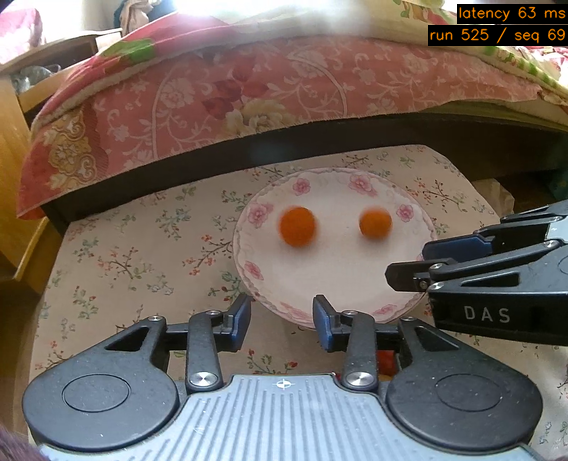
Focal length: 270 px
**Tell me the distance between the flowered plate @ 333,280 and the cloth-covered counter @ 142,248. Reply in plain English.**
Close to 20.9 cm.

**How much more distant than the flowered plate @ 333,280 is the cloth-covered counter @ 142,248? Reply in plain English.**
It's 4.6 cm deeper.

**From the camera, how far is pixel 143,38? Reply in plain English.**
22.3 cm.

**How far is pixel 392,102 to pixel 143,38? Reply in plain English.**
34.0 cm or so.

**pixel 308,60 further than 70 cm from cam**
No

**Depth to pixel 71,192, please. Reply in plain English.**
The depth is 28.4 cm.

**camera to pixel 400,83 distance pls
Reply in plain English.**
Looks like 29.4 cm.

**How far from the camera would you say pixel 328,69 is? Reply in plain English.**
28.0 cm from the camera.

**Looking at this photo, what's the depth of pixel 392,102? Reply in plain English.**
Depth: 30.8 cm.

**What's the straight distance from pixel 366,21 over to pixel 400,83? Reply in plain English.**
approx 10.2 cm

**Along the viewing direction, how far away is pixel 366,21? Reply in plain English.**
Roughly 25.0 cm.

